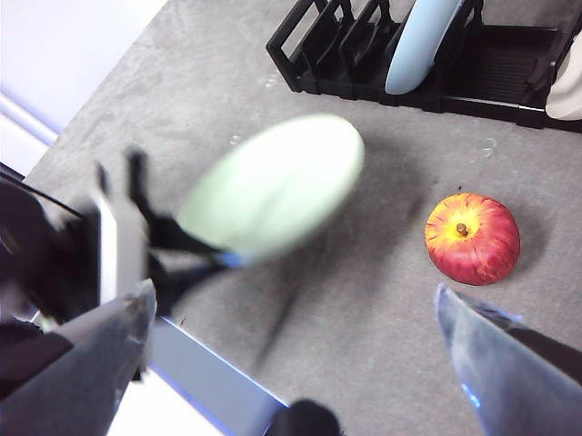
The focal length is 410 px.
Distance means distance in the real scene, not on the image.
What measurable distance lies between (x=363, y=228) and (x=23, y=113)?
1.37 m

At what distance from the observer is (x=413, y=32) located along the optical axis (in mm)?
335

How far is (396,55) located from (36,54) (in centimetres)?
127.7

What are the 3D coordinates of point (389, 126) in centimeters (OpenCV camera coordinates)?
(10.5, -10.4, 47.4)

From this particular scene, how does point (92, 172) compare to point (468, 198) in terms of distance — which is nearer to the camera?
point (468, 198)

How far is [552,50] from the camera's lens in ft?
1.19

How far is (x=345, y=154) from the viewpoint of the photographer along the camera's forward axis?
1.224 ft

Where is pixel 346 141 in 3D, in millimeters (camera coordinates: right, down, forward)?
(44, -71, 382)

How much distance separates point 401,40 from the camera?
0.34 metres

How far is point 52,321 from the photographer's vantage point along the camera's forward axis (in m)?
0.28

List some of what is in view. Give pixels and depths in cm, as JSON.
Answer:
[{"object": "apple", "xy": [472, 239], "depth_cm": 30.9}]

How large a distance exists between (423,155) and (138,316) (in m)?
0.38

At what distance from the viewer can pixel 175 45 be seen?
0.80 meters

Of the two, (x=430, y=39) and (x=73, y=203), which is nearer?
(x=430, y=39)

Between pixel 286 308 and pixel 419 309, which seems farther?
pixel 286 308

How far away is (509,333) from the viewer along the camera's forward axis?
0.324 feet

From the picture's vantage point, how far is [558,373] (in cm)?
8.2

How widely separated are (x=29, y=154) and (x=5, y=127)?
123mm
